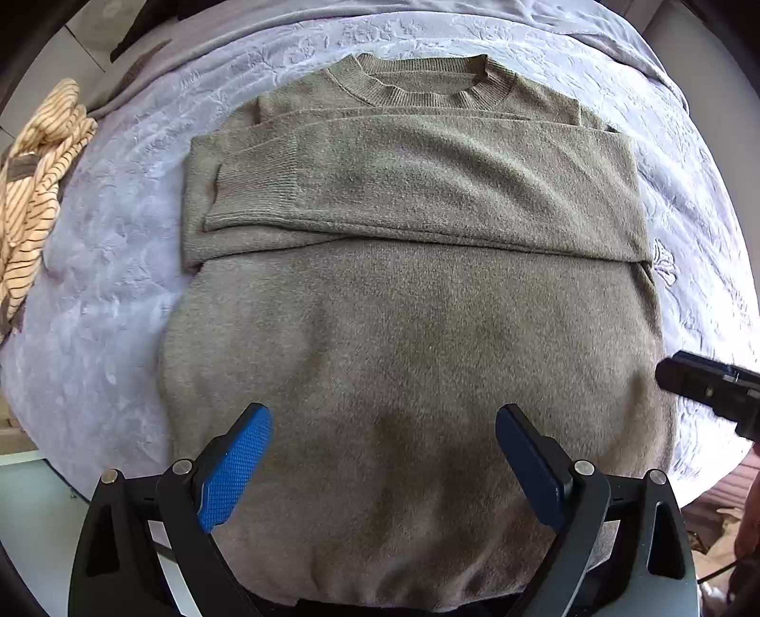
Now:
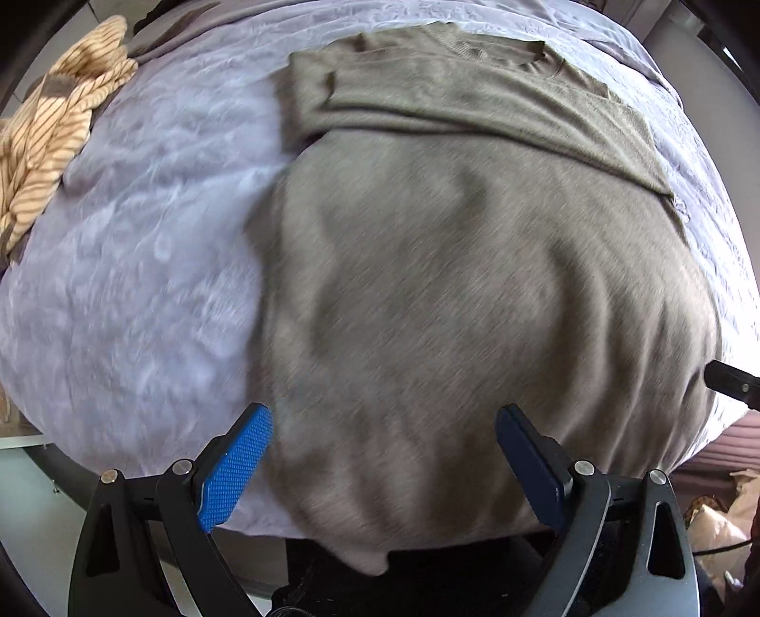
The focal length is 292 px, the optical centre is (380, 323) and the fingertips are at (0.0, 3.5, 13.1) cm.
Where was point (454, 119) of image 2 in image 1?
[323, 227]
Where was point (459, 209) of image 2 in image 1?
[301, 364]
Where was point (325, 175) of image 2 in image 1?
[195, 328]
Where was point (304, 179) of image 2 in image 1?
[179, 333]
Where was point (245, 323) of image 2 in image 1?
[164, 446]
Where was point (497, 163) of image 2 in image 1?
[363, 287]
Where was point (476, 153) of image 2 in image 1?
[339, 275]
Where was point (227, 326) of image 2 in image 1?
[156, 444]
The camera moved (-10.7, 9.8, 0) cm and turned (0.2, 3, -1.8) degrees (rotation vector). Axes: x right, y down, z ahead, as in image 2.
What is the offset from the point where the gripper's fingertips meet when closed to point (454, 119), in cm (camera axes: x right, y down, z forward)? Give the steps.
Match in image 1: (323, 227)
Lens distortion: too large to triangulate
Depth ≈ 19.2 cm
Right of the camera ≈ 6.1 cm
Down from the camera ≈ -16.8 cm
From the fingertips = (right, down, depth) - fingertips = (6.1, -16.8, 19.2) - (0.0, 3.5, 13.1) = (6.1, -20.3, 6.1) cm
Between the fingers? no
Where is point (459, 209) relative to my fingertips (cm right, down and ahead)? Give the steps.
Match in image 1: (301, 364)
Lens distortion: small
Without the rotation = (301, 364) rotated by (-0.2, -3, 1.8) degrees = (283, 363)
Parallax in x = 283 - 459 = -176 px
Pixels from centre = 283 - 380 = -97 px
Depth = (focal length · move right - pixels from centre · move ahead) / parallax = (292 · (-10.7) - (-97) · 0) / (-176) = (-3124.4 - 0) / (-176) = -3124.4 / (-176) = 17.8 cm
Right of the camera ≈ 5.2 cm
Down from the camera ≈ -7.5 cm
From the fingertips = (right, down, depth) - fingertips = (5.2, -7.5, 17.8) - (0.0, 3.5, 13.1) = (5.2, -11.0, 4.7) cm
Between the fingers? no
